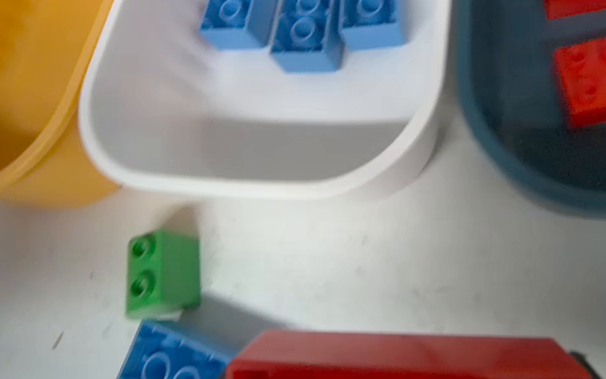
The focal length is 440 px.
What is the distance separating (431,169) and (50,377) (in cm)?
21.6

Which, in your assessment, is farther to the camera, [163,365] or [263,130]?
[263,130]

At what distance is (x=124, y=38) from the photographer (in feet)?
0.756

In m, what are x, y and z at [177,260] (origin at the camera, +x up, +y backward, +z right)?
(-0.030, -0.237, -0.056)

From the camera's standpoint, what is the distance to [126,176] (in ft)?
0.642

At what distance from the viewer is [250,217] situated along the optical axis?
0.807 ft

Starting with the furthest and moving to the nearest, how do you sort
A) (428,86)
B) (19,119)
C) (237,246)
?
(19,119)
(237,246)
(428,86)

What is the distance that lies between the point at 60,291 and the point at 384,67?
21.0 cm

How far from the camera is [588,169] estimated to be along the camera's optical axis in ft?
0.572

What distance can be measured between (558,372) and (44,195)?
9.76 inches

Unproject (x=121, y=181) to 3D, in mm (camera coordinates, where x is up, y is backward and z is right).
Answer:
(5, -197, -68)

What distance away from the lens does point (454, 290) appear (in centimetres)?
19.3

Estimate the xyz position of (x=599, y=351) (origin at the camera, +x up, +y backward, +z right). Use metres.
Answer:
(-0.062, -0.163, 0.119)

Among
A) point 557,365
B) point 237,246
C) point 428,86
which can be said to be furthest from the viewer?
point 237,246

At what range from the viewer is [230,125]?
263 millimetres

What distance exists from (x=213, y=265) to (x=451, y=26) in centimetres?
16.5

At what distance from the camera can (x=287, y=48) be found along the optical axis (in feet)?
0.787

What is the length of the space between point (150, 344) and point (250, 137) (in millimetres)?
102

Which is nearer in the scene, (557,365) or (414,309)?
(557,365)

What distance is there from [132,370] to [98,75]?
124 mm

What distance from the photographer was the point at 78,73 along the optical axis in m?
0.224

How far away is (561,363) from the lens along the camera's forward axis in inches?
2.86

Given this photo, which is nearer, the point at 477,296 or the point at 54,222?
the point at 477,296
